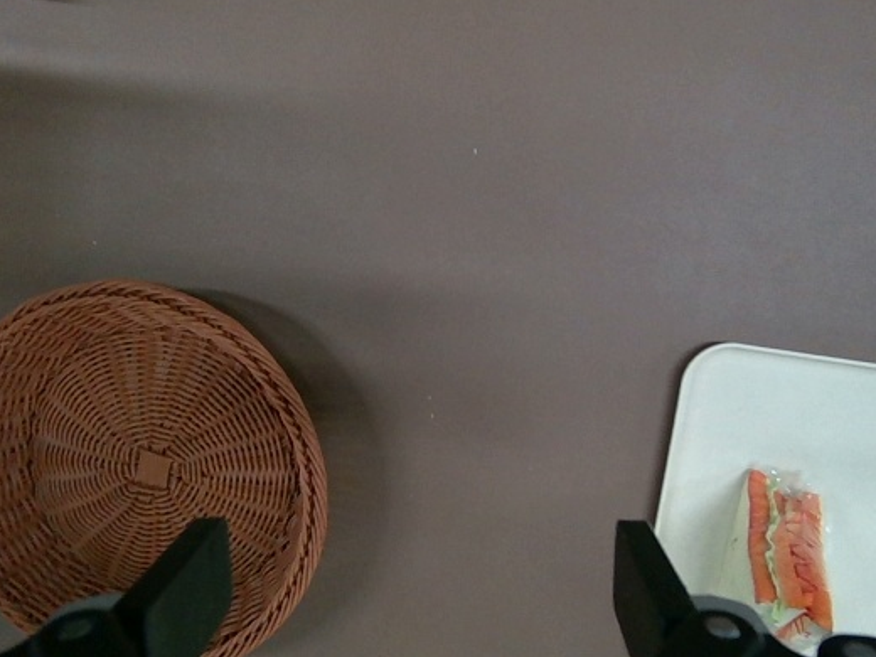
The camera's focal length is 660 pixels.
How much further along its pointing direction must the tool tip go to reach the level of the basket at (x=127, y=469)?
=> Around 12.8 inches
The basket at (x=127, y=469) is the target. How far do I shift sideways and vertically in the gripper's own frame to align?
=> Left by 10.1 inches, down by 4.7 inches
